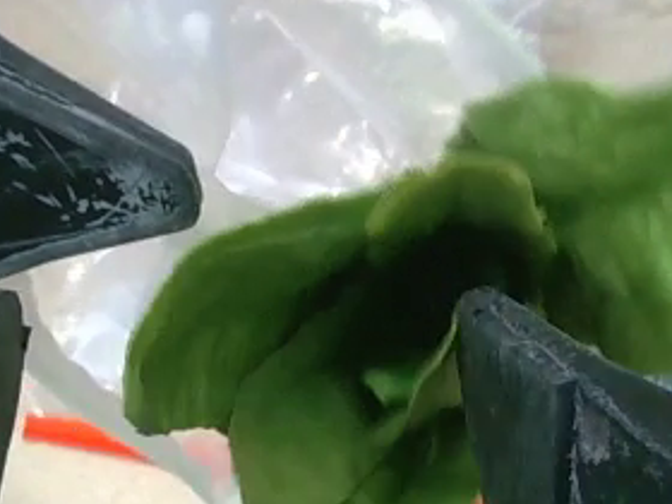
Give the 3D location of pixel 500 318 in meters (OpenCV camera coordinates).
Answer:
(0.022, 0.009, 0.133)

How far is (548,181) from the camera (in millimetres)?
156

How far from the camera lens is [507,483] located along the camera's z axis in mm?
127

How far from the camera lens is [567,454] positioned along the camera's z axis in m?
0.105

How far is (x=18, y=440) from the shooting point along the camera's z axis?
0.485 metres

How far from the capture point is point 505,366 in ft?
0.419

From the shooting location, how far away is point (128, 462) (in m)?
0.455

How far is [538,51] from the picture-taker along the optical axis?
0.452 m

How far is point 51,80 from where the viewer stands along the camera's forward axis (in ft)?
0.527

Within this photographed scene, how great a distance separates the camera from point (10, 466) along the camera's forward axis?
481 mm
